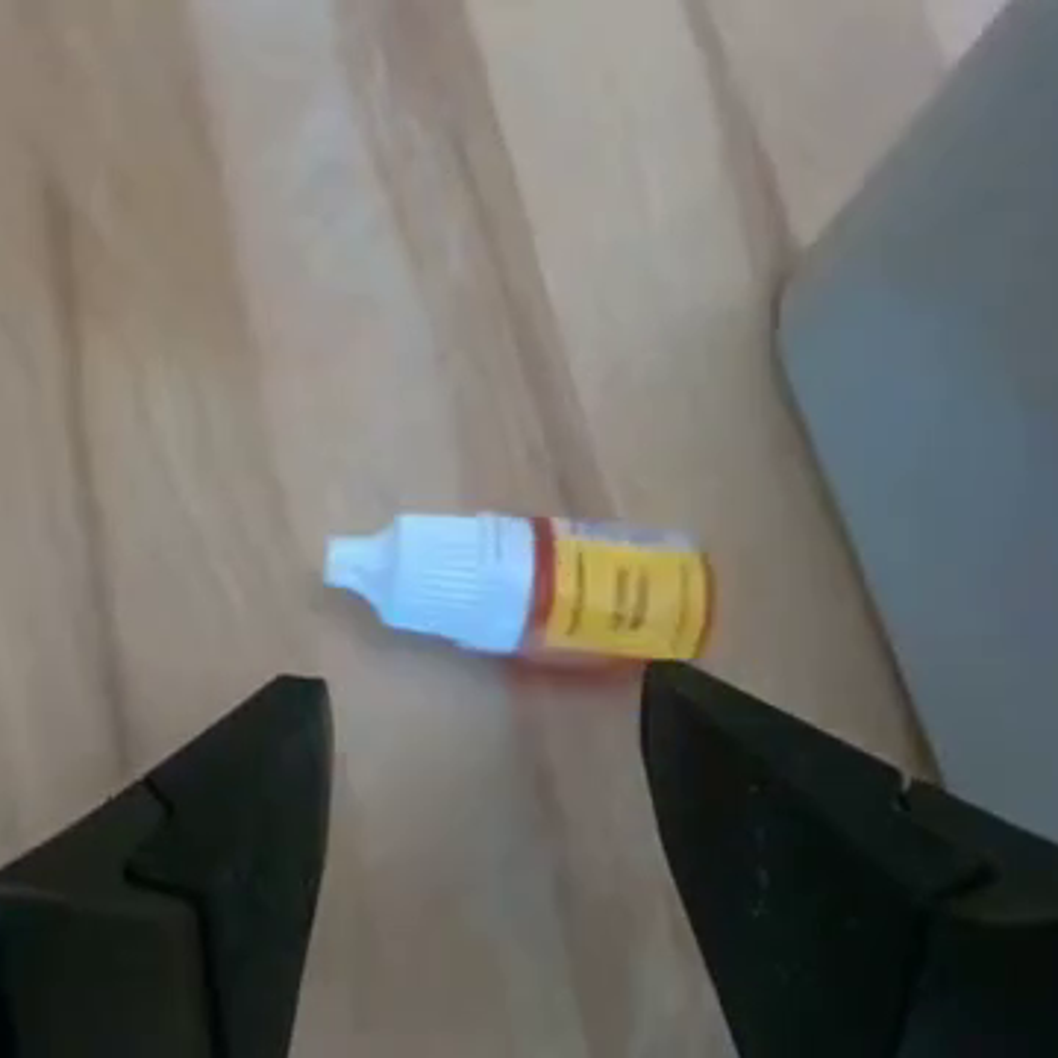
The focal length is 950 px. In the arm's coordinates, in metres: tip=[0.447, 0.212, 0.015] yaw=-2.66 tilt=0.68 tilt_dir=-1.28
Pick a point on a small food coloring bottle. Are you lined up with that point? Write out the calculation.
Small food coloring bottle: pixel (527, 592)
Going straight down, the gripper lands at: (458, 713)
Error right in the picture: about 0.007 m
Error up in the picture: about 0.013 m
Picture right, in the arm's axes = (cos(yaw), sin(yaw)) = (cos(-2.66), sin(-2.66)) = (-0.886, -0.463)
Picture up, in the arm's axes = (-sin(yaw), cos(yaw)) = (0.463, -0.886)
Move = error right * picture right + error up * picture up = 0.007 * (-0.886, -0.463) + 0.013 * (0.463, -0.886) = (0.000, -0.015) m
Goal = tip + move = (0.447, 0.212) + (0.000, -0.015) = (0.447, 0.197) m
Distance to move = sqrt(0.000^2 + (-0.015)^2) = 0.015 m
Lined up (within 0.02 m)? 0.015 < 0.02, so yes
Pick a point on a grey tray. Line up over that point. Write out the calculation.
Grey tray: pixel (1012, 386)
Going straight down, the gripper lands at: (458, 713)
Error right in the picture: about 0.055 m
Error up in the picture: about 0.032 m
Picture right, in the arm's axes = (cos(yaw), sin(yaw)) = (cos(-2.66), sin(-2.66)) = (-0.886, -0.463)
Picture up, in the arm's axes = (-sin(yaw), cos(yaw)) = (0.463, -0.886)
Move = error right * picture right + error up * picture up = 0.055 * (-0.886, -0.463) + 0.032 * (0.463, -0.886) = (-0.034, -0.054) m
Goal = tip + move = (0.447, 0.212) + (-0.034, -0.054) = (0.413, 0.158) m
Distance to move = sqrt((-0.034)^2 + (-0.054)^2) = 0.064 m
Lined up before the move (within 0.02 m)? 0.064 >= 0.02, so no
